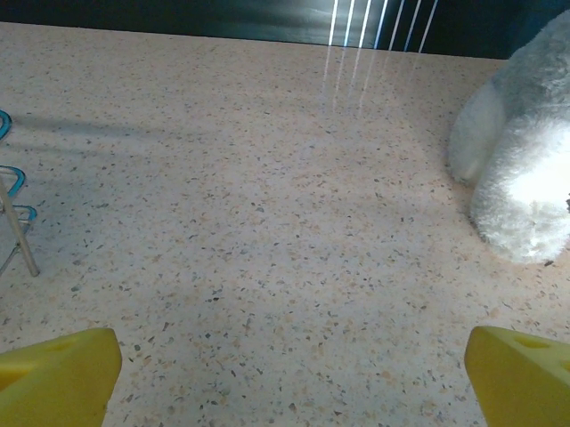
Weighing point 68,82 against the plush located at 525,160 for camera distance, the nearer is the plush located at 525,160.
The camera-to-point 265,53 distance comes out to 15 in.
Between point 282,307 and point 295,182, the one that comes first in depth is point 282,307.
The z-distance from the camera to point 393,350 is 7 in.
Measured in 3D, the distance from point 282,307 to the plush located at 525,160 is 6 in.
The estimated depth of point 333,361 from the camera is 7 in.
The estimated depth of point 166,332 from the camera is 7 in.
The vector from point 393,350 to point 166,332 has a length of 4 in.
